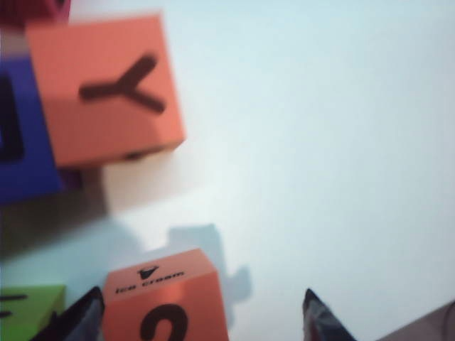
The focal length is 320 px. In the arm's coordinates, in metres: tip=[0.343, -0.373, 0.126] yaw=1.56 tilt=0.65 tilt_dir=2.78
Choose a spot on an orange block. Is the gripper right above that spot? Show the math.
Orange block: at (108, 94)
Where the gripper would land: (183, 267)
Offset right in the picture ≈ -0.033 m
Offset up in the picture ≈ 0.068 m
Picture right, in the arm's axes = (cos(yaw), sin(yaw)) = (cos(1.56), sin(1.56)) = (0.011, 1.000)
Picture up, in the arm's axes = (-sin(yaw), cos(yaw)) = (-1.000, 0.011)
Move = offset right × picture right + offset up × picture up = -0.033 × (0.011, 1.000) + 0.068 × (-1.000, 0.011) = (-0.068, -0.032) m
Target = tip + move = (0.343, -0.373) + (-0.068, -0.032) = (0.275, -0.405) m
Length of the move = √((-0.068)² + (-0.032)²) = 0.075 m
Lined up (within 0.02 m)? 0.075 ≥ 0.02, so no
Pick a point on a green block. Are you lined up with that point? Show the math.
Green block: at (32, 312)
Where the gripper would land: (183, 267)
Offset right in the picture ≈ -0.060 m
Offset up in the picture ≈ -0.018 m
Picture right, in the arm's axes = (cos(yaw), sin(yaw)) = (cos(1.56), sin(1.56)) = (0.011, 1.000)
Picture up, in the arm's axes = (-sin(yaw), cos(yaw)) = (-1.000, 0.011)
Move = offset right × picture right + offset up × picture up = -0.060 × (0.011, 1.000) + (-0.018) × (-1.000, 0.011) = (0.017, -0.060) m
Target = tip + move = (0.343, -0.373) + (0.017, -0.060) = (0.360, -0.433) m
Length of the move = √(0.017² + (-0.060)²) = 0.062 m
Lined up (within 0.02 m)? 0.062 ≥ 0.02, so no
